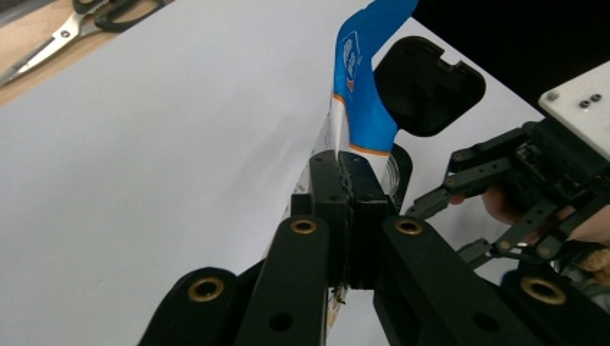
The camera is 28.3 cm above the table.
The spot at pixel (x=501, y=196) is 11.1 cm above the table.
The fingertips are 18.8 cm off the table.
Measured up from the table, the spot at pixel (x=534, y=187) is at 13.9 cm.
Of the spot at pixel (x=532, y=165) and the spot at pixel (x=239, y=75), the spot at pixel (x=532, y=165) is higher.
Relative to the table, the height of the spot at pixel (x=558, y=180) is 15.3 cm.
